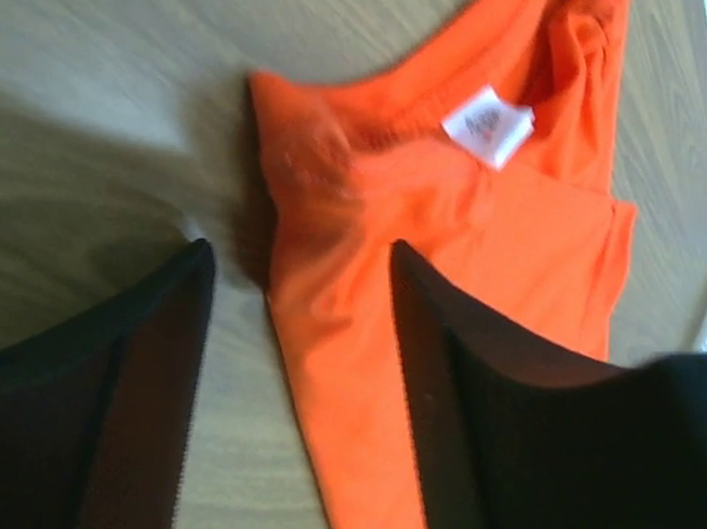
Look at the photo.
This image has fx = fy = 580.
Q: Are you pointing at the white neck label closely enough that the miss is under 0.046 m? Return a boolean.
A: false
Q: How far does the TCP still need to travel forward to reach the level of the white neck label, in m?
A: 0.064 m
